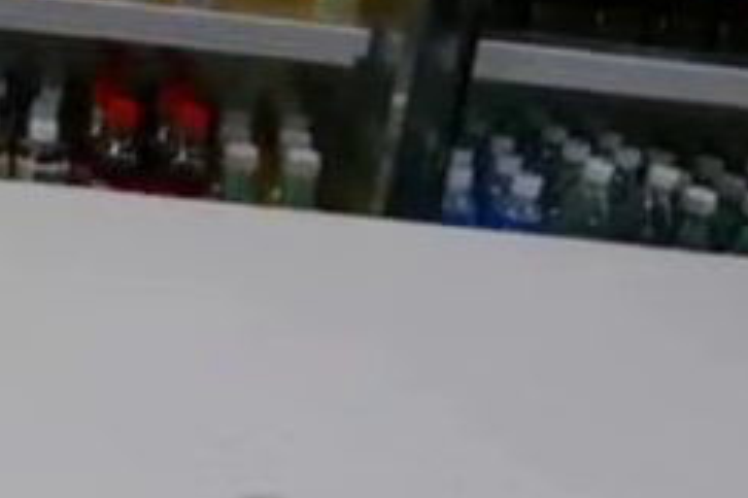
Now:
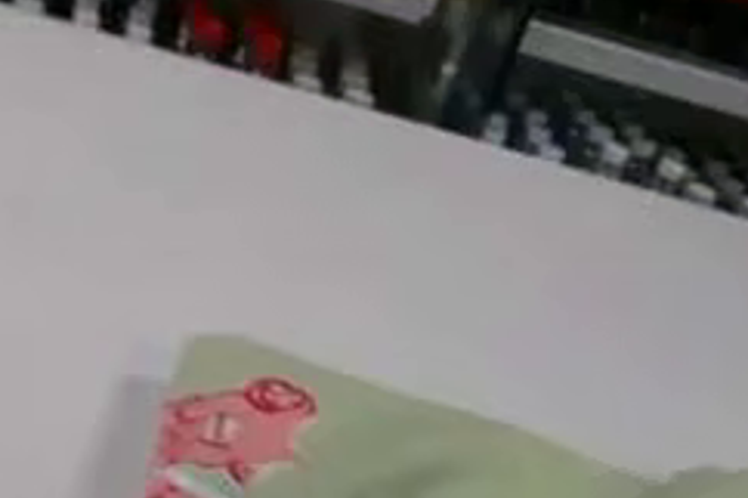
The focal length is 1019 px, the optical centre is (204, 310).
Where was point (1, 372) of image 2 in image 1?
out of view
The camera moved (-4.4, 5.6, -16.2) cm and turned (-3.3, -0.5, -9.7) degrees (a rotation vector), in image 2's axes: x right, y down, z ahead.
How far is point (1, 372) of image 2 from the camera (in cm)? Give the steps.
Same point in image 1: out of view, so can't triangulate
Depth ≈ 31.2 cm
